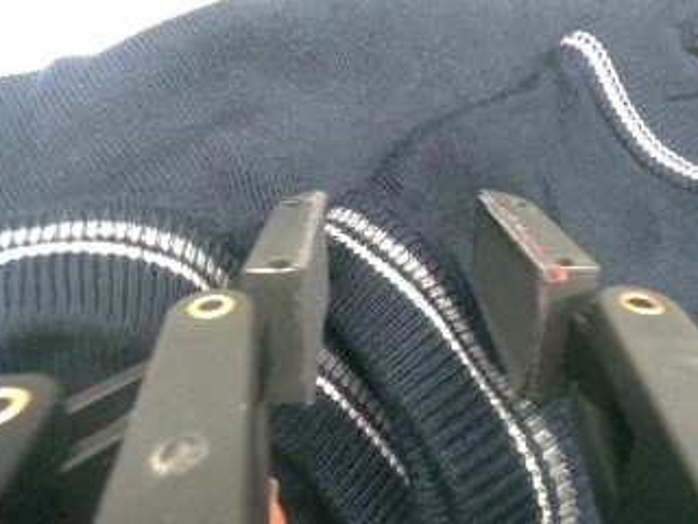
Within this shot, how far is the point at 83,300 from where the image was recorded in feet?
0.351

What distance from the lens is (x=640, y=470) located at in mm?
58

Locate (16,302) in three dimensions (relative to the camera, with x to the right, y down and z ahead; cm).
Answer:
(-7.2, 0.9, 10.6)

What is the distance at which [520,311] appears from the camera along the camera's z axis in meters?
0.090

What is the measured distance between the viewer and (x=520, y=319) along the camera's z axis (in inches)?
3.57

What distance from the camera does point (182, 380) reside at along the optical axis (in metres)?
0.063

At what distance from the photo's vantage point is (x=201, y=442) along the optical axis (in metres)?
0.054

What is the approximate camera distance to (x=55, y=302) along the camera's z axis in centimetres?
10.7

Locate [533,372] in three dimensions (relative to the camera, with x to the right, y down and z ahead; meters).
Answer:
(0.035, 0.021, 0.087)

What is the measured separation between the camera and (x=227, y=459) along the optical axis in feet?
0.170

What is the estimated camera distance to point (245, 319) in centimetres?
7.5

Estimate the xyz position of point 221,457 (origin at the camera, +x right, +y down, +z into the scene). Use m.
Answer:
(-0.014, 0.021, 0.052)
